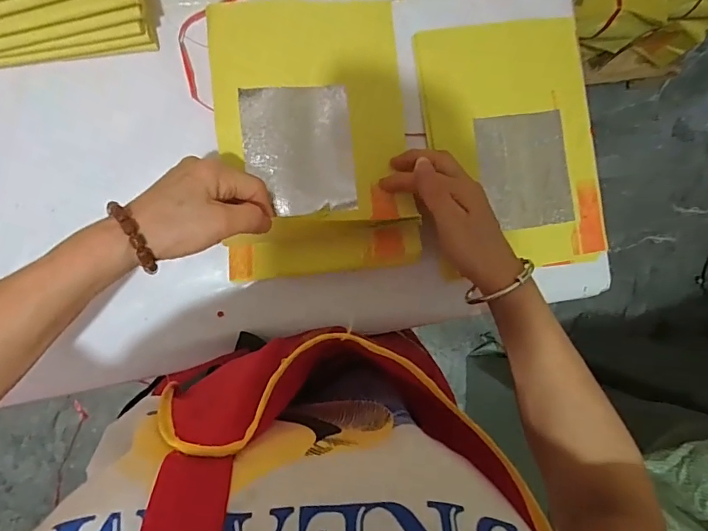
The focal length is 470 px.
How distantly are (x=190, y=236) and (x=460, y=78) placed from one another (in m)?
0.29

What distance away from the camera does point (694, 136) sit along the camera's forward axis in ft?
4.82

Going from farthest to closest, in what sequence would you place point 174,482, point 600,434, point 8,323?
point 600,434 → point 8,323 → point 174,482

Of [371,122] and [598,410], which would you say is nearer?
[598,410]

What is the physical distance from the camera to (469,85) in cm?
43.2

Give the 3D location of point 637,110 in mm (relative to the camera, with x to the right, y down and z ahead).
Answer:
(904, -495, 1460)

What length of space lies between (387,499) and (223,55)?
36.4 cm

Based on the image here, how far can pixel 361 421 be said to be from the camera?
21.7 centimetres

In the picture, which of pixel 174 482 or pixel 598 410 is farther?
pixel 598 410

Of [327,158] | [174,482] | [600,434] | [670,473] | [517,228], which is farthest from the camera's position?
[670,473]

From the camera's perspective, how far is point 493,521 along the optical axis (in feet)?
0.56

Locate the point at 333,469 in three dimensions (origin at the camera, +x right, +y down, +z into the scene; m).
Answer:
(-0.008, 0.077, 0.175)

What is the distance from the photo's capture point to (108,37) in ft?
1.24

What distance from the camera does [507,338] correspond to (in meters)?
0.35

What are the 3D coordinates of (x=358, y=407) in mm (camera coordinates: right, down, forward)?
(3, 71, 233)

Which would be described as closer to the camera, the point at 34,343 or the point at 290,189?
the point at 34,343

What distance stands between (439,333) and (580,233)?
2.948 ft

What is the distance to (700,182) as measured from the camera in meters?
1.51

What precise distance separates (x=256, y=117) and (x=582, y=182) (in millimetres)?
309

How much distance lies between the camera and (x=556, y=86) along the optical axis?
17.22 inches

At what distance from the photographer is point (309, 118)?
393 mm

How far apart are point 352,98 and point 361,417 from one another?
289mm

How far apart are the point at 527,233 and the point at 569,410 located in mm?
181
